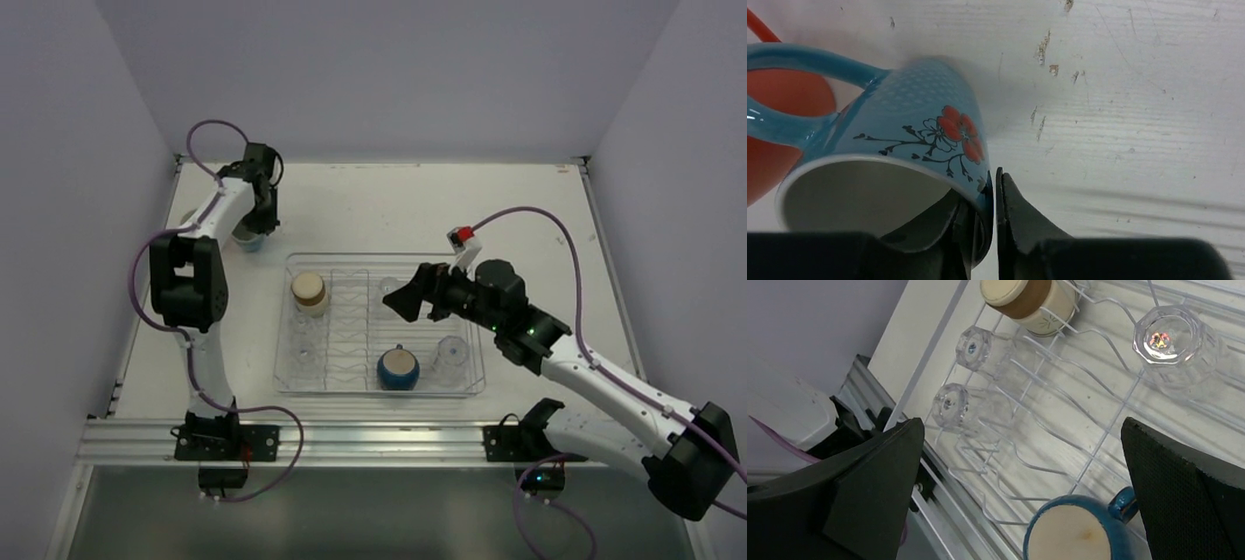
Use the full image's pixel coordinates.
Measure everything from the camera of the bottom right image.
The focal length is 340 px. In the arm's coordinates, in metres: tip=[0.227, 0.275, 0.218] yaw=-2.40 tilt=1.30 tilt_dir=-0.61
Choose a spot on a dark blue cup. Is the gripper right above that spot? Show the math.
Dark blue cup: at (1072, 544)
Spot straight below the gripper: (1165, 458)
Gap right in the picture ≈ -0.044 m
Gap up in the picture ≈ -0.064 m
Picture right, in the arm's axes = (cos(yaw), sin(yaw)) = (cos(-2.40), sin(-2.40)) = (-0.737, -0.675)
Picture up, in the arm's axes = (-sin(yaw), cos(yaw)) = (0.675, -0.737)
Move = gap right · picture right + gap up · picture up = -0.044 · (-0.737, -0.675) + (-0.064) · (0.675, -0.737) = (-0.011, 0.077) m
Goal = tip + move = (0.227, 0.275) + (-0.011, 0.077) = (0.216, 0.352) m
Distance to move = √((-0.011)² + 0.077²) = 0.078 m
Lined up (within 0.02 m)? 0.078 ≥ 0.02, so no
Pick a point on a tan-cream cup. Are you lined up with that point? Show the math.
Tan-cream cup: at (1021, 286)
Spot straight below the gripper: (1165, 458)
Gap right in the picture ≈ -0.077 m
Gap up in the picture ≈ 0.152 m
Picture right, in the arm's axes = (cos(yaw), sin(yaw)) = (cos(-2.40), sin(-2.40)) = (-0.737, -0.675)
Picture up, in the arm's axes = (-sin(yaw), cos(yaw)) = (0.675, -0.737)
Move = gap right · picture right + gap up · picture up = -0.077 · (-0.737, -0.675) + 0.152 · (0.675, -0.737) = (0.159, -0.060) m
Goal = tip + move = (0.227, 0.275) + (0.159, -0.060) = (0.386, 0.215) m
Distance to move = √(0.159² + (-0.060)²) = 0.170 m
Lined up (within 0.02 m)? 0.170 ≥ 0.02, so no
